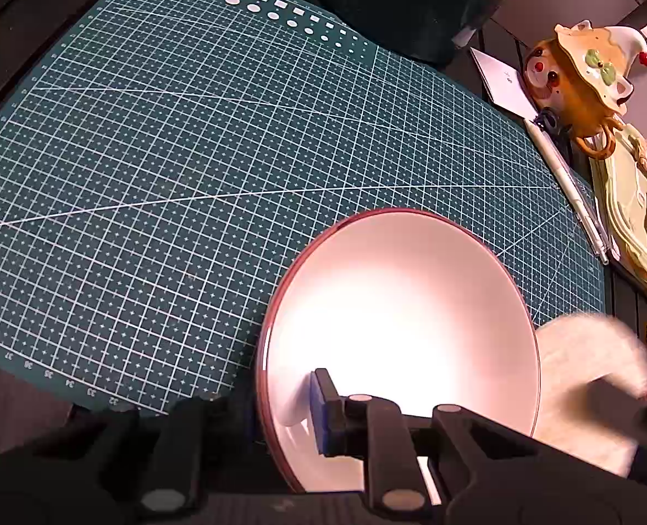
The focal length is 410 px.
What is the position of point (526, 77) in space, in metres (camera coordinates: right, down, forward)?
(0.204, -0.183, 0.338)

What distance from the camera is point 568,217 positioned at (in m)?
0.301

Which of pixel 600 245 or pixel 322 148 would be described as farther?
pixel 600 245

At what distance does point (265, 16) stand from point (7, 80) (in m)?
0.167

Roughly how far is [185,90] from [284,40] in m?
0.081

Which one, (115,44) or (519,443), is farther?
(115,44)

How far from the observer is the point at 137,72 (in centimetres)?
18.6

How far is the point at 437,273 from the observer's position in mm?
166

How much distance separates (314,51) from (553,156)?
0.219m

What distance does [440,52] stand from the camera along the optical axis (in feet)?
0.912

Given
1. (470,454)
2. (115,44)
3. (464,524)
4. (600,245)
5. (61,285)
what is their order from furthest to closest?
(600,245) > (115,44) > (61,285) > (470,454) > (464,524)

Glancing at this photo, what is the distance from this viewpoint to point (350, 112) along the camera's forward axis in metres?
0.234

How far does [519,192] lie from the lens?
27.9cm

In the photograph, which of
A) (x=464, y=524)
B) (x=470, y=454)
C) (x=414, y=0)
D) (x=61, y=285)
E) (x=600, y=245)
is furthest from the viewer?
(x=600, y=245)

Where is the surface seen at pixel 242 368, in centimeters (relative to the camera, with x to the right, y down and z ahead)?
(-3.3, 4.4, 16.4)

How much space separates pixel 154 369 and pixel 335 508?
0.380 ft

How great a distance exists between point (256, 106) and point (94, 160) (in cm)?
9.0

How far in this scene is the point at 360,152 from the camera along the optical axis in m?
0.226

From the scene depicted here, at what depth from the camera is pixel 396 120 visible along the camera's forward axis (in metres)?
0.247

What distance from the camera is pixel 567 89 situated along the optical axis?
30.1cm

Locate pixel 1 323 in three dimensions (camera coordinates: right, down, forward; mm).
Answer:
(-130, 23, 127)

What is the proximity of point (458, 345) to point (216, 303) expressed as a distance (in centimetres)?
10.6

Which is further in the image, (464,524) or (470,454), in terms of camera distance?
(470,454)
